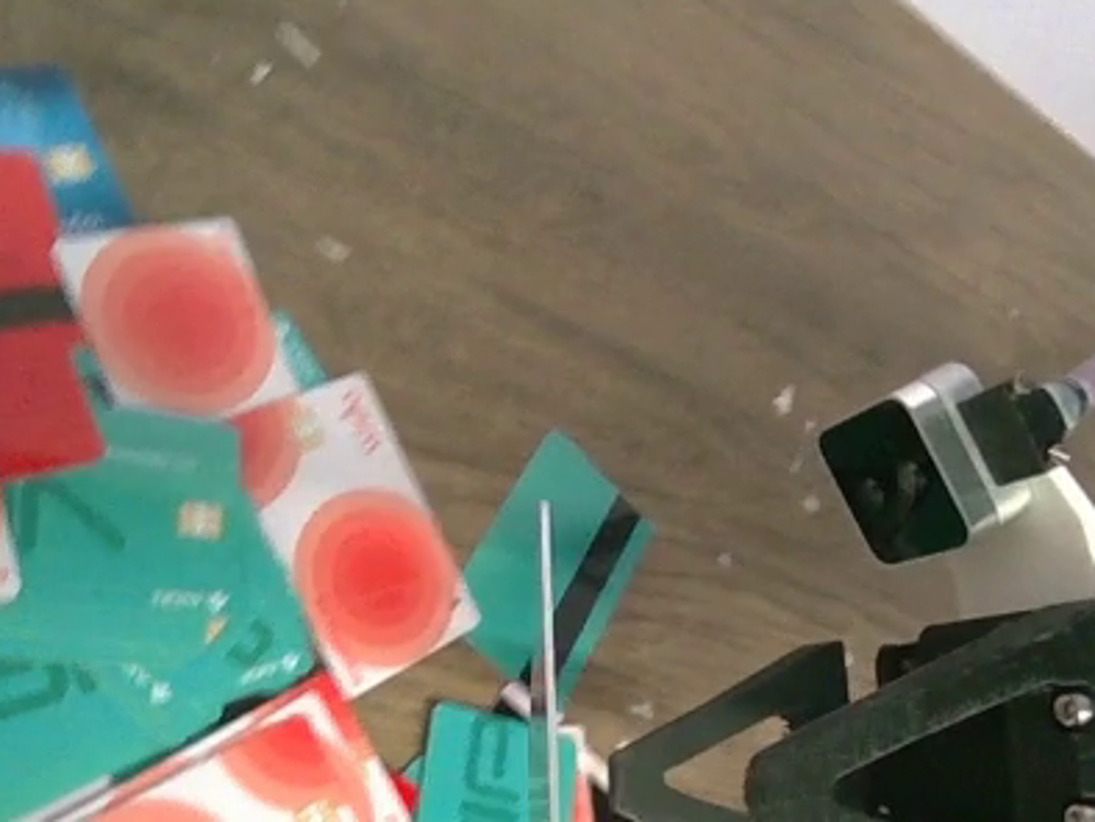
max dimension of the card at x=354, y=531 (inches) ... 3
depth at the card at x=354, y=531 (inches) ... 13
